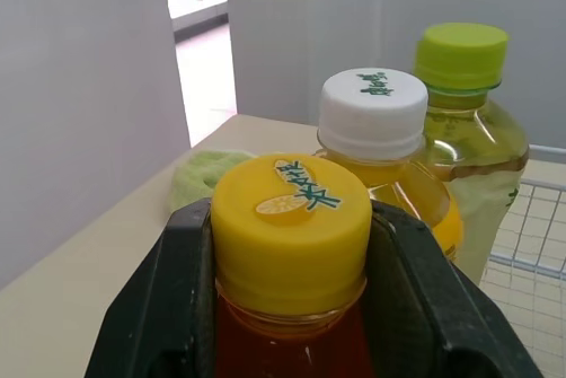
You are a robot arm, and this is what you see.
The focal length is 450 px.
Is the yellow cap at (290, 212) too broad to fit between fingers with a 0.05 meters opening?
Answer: No.
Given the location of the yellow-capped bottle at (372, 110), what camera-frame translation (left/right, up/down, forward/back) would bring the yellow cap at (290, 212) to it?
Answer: Right by 0.022 meters, up by 0.021 meters and forward by 0.025 meters.
